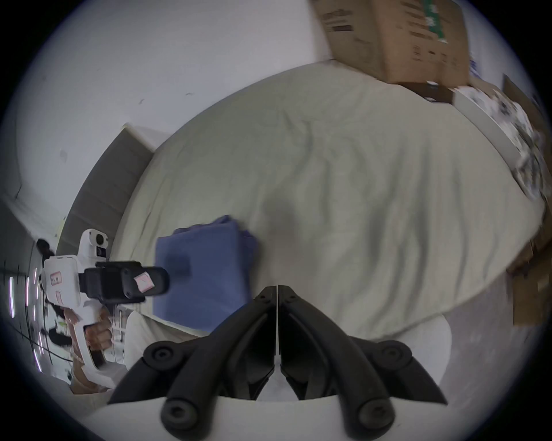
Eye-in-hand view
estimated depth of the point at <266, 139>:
0.372 m
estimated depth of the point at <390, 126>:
0.251 m
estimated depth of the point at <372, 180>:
0.222 m
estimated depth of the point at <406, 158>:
0.211 m
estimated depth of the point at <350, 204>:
0.221 m
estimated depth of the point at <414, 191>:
0.186 m
